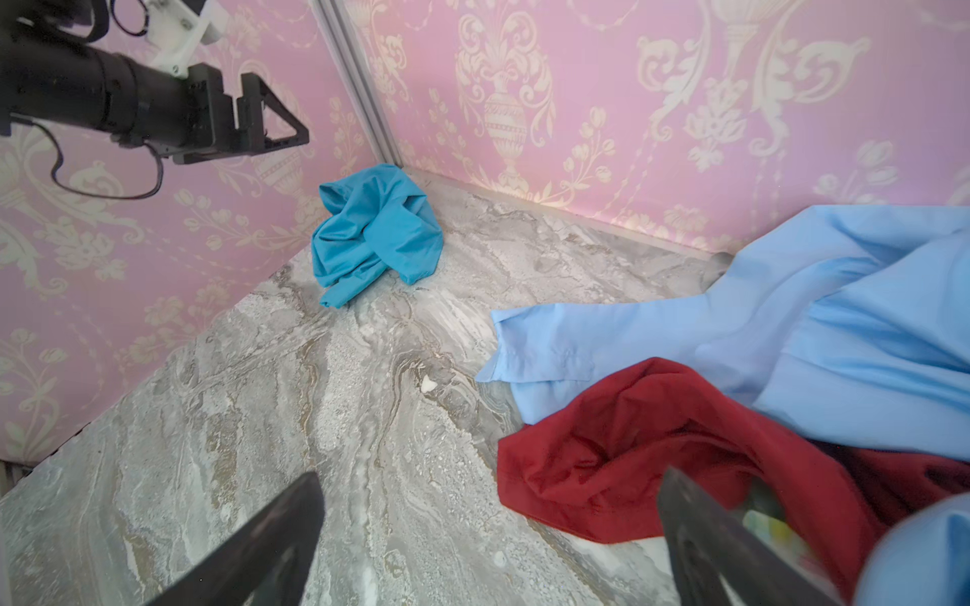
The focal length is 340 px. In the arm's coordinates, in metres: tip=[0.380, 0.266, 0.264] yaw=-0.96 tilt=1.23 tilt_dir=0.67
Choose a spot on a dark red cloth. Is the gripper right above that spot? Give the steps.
Dark red cloth: pixel (584, 465)
Going straight down, the gripper lands at: (537, 583)
Error right in the picture ≈ 0.050 m
Error up in the picture ≈ 0.071 m
Picture right, in the arm's axes = (cos(yaw), sin(yaw)) = (cos(-0.96), sin(-0.96)) = (0.574, -0.819)
Picture up, in the arm's axes = (-sin(yaw), cos(yaw)) = (0.819, 0.574)
Move = error right × picture right + error up × picture up = 0.050 × (0.574, -0.819) + 0.071 × (0.819, 0.574) = (0.087, 0.000) m
New position = tip + move = (0.380, 0.266) + (0.087, 0.000) = (0.467, 0.266) m
Length of the move = √(0.087² + 0.000²) = 0.087 m
Lined up (within 0.02 m)? 0.087 ≥ 0.02, so no
